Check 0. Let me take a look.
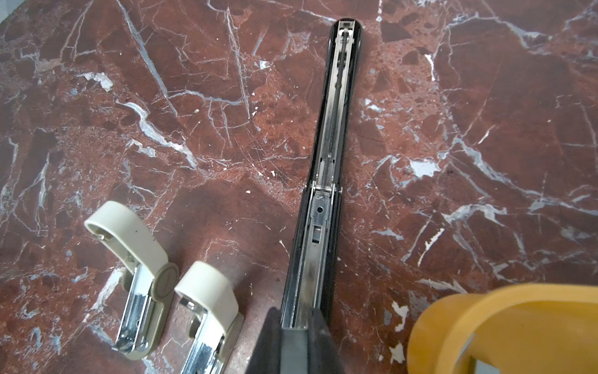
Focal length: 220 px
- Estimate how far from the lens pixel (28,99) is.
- I'd say 9.7 inches.
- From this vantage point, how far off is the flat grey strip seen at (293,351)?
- Its depth is about 3.0 inches.
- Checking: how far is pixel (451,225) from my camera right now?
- I'd estimate 6.5 inches.
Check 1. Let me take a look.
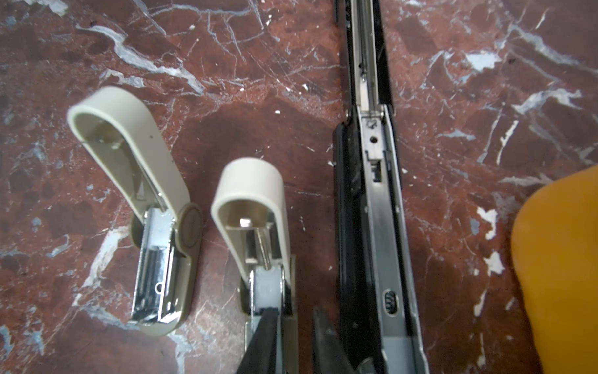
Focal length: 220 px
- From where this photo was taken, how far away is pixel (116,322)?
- 4.8 inches or so.
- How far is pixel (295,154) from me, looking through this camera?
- Around 5.6 inches.
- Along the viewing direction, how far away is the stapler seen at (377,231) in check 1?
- 4.0 inches.
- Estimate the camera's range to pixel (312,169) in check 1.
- About 5.5 inches from the camera.
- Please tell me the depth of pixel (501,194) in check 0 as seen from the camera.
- Its depth is about 6.6 inches.
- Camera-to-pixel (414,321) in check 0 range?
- That's 5.9 inches.
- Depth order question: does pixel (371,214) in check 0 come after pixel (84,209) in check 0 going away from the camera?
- No.
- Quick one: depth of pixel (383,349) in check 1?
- 3.3 inches, roughly.
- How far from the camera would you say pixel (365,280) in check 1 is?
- Estimated at 4.4 inches.
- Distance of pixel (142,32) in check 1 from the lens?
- About 6.7 inches from the camera.
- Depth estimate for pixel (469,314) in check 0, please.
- Close to 3.6 inches.
